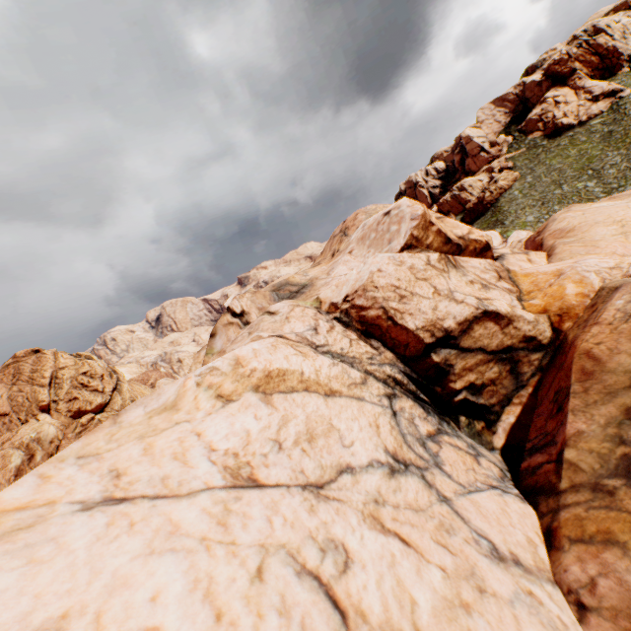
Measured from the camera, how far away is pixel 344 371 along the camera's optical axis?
11586 millimetres

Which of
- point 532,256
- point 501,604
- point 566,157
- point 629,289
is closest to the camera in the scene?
point 501,604

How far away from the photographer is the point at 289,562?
518 cm

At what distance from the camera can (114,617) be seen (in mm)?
3701

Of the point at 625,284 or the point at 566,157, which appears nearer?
the point at 625,284

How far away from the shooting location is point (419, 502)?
7.96m

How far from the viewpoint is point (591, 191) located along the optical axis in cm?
4706

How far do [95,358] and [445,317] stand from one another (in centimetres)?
6646

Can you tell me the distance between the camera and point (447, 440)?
11.1 m

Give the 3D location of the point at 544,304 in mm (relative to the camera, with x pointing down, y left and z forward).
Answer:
(-475, -9604, 13219)

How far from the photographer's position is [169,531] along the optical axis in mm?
4988

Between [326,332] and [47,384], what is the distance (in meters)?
59.6

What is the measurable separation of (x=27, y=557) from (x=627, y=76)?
3630 inches

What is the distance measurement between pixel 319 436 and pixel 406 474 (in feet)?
8.61

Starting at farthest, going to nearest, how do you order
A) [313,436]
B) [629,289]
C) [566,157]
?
1. [566,157]
2. [629,289]
3. [313,436]

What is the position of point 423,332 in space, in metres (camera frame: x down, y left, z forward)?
(0.68, -4.28, 12.51)

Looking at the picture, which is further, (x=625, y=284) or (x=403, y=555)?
(x=625, y=284)

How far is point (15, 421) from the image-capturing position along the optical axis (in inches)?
1946

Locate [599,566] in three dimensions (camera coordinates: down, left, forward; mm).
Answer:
(4803, -5445, 6039)

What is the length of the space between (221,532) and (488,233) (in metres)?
43.3

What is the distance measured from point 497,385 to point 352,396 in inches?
250

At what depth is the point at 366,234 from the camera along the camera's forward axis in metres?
20.2
